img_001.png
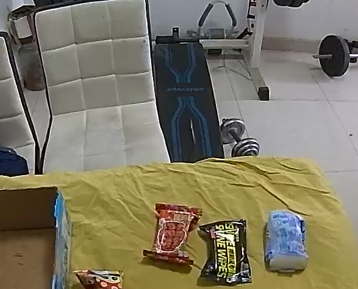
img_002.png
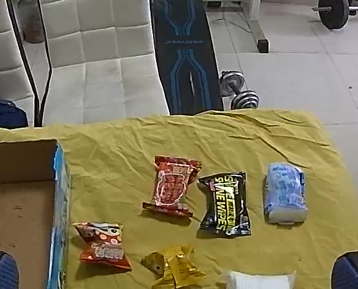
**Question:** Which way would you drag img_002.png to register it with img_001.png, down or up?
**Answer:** down

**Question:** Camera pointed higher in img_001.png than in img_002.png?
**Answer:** yes

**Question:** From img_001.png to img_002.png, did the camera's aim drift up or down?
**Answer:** down

